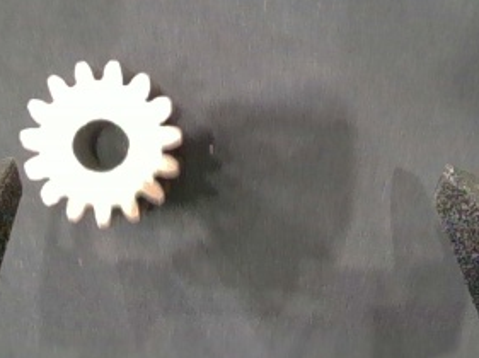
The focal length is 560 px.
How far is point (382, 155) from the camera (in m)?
0.164
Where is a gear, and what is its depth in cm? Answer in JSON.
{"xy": [98, 103], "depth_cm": 14.2}
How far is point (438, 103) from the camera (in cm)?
16.1
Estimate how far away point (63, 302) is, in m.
0.173
